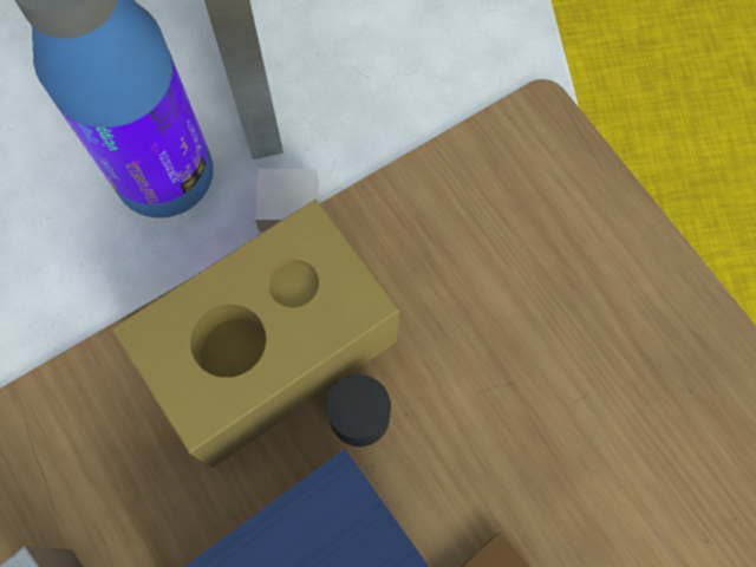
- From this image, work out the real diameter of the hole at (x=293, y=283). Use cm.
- 1.9 cm
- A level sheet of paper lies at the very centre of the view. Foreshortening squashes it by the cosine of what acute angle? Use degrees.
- 19°
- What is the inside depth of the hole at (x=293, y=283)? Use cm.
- 0.4 cm
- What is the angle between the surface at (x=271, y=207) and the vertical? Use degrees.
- 90°
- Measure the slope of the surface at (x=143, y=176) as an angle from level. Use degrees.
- 90°
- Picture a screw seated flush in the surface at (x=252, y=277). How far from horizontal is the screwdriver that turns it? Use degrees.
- 90°
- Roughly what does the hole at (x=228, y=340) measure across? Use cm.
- 2.8 cm
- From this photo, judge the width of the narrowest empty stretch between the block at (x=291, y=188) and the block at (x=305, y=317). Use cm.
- 0.5 cm
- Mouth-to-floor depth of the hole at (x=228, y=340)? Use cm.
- 2.0 cm
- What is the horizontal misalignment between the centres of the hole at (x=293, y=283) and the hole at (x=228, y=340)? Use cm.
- 3.2 cm
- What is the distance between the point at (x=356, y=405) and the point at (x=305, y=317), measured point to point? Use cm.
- 4.1 cm
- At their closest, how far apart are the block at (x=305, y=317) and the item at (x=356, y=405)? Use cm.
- 0.5 cm
